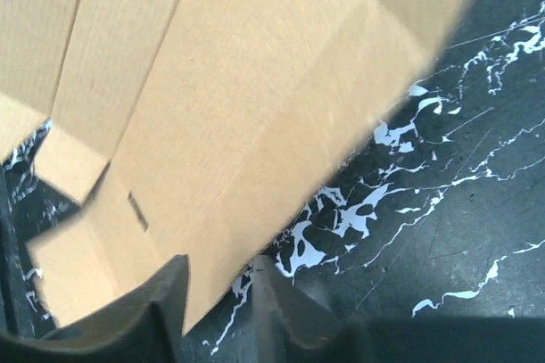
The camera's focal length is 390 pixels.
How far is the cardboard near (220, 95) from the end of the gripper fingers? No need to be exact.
Estimated at 10 centimetres.

